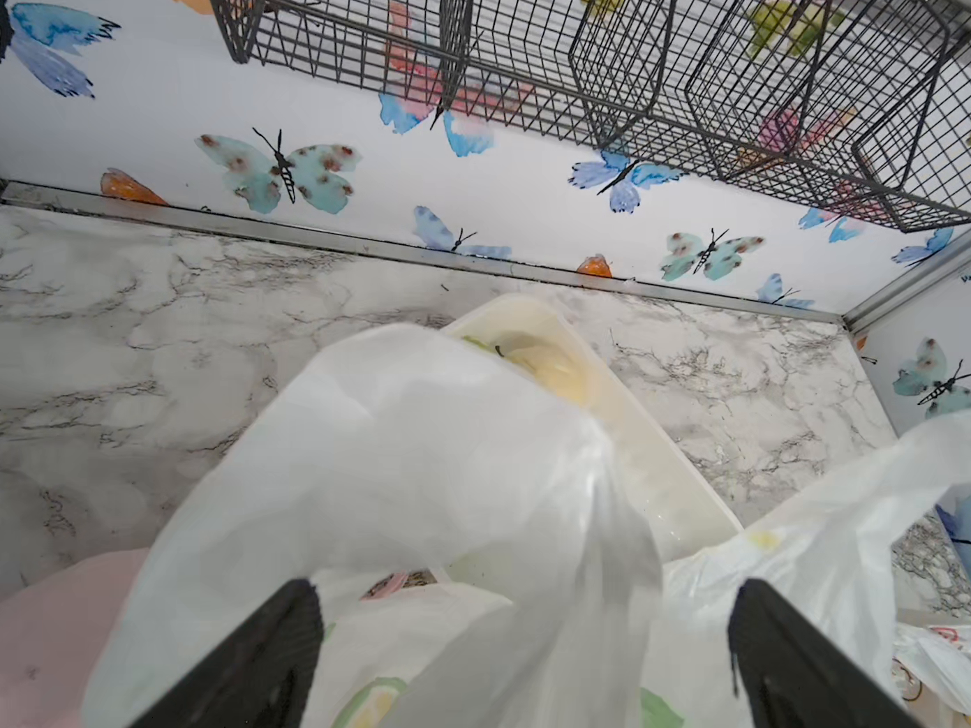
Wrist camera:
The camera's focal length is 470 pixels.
Given the gripper's current pointing direction, how far ahead of the fingertips is the white tray at (691, 520) (cm)?
around 28.6cm
Need to know: does aligning with the white tray at (691, 520) require a leftward move of the jaws?
no
